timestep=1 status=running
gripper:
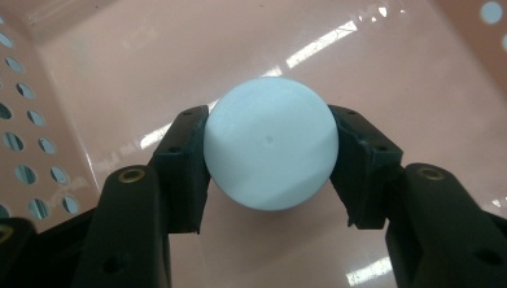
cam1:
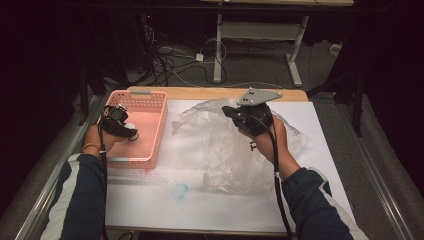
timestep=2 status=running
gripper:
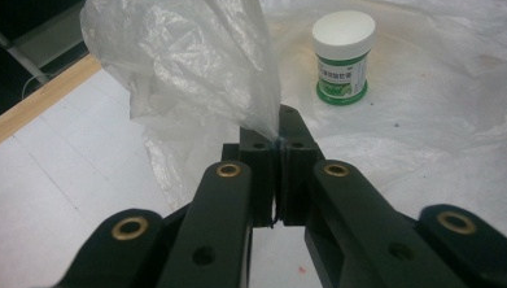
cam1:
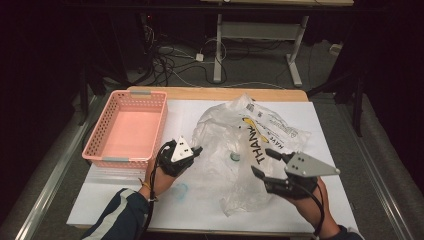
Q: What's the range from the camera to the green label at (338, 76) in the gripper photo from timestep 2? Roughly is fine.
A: It's about 196 mm away.
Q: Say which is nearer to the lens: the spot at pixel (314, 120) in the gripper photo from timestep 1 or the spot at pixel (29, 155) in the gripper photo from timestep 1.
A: Pretty sure it's the spot at pixel (314, 120) in the gripper photo from timestep 1.
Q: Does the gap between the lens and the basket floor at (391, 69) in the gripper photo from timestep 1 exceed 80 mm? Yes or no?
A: yes
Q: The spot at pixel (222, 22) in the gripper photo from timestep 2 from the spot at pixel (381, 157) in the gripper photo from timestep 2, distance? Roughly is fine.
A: Straight line: 131 mm.
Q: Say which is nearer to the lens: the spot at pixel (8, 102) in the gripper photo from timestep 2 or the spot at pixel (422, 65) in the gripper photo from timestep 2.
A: The spot at pixel (422, 65) in the gripper photo from timestep 2, by the look of it.
